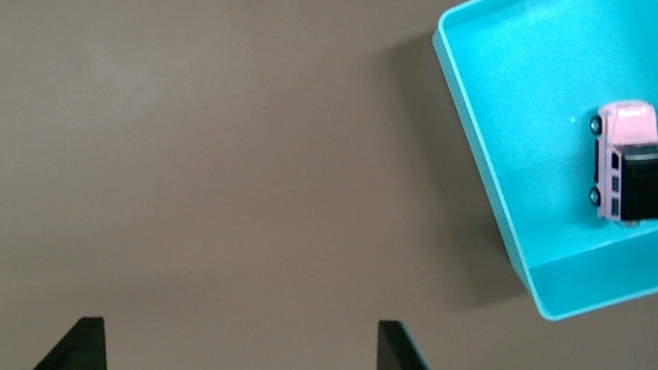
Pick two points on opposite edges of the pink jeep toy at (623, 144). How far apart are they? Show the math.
True size ~ 12.9 cm
Edge pixels: (623, 101), (623, 222)
Apparent size = 222 - 101 = 121 px
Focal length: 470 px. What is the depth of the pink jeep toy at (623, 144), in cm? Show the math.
Distance from the camera = focal length * true size / apparent size = 470 * 12.9 / 121 = 50.1 cm
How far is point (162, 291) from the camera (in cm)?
62.5
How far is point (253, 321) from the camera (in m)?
0.61
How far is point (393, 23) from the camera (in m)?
0.53
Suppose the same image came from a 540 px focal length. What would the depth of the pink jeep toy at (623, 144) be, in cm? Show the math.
Distance from the camera = focal length * true size / apparent size = 540 * 12.9 / 121 = 57.6 cm
